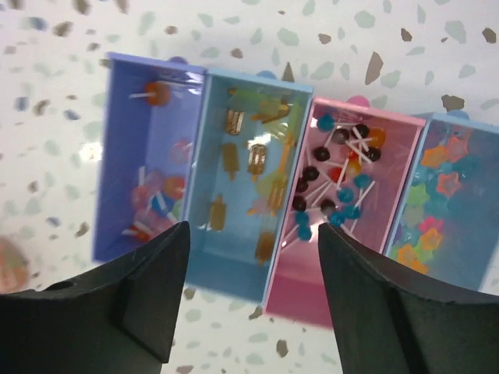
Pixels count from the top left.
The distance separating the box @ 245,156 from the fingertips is 14.9 centimeters.
